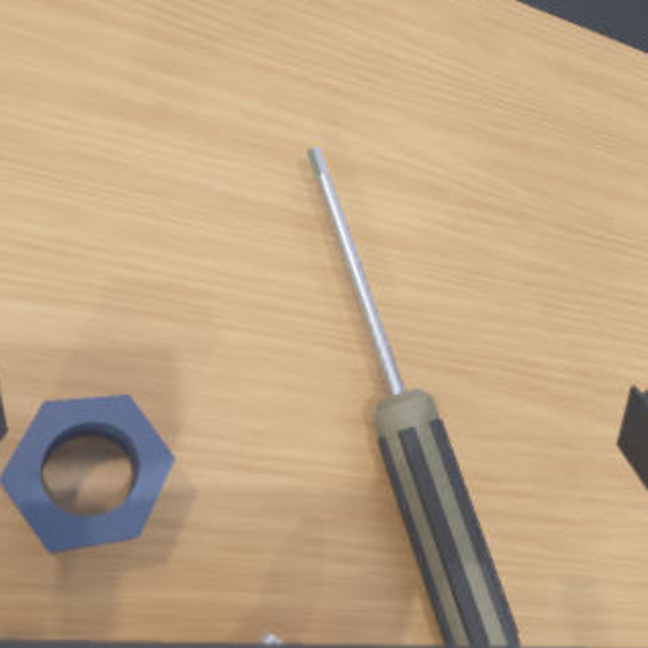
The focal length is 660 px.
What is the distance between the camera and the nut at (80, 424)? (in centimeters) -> roughly 15.1 cm
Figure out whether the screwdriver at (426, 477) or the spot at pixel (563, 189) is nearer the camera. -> the screwdriver at (426, 477)
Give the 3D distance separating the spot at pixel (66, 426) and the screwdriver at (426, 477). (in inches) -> roughly 3.6 in
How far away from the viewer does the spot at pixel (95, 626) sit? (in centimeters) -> roughly 15.3 cm
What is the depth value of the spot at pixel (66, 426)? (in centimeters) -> roughly 14.9 cm
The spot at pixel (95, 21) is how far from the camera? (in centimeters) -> roughly 20.8 cm
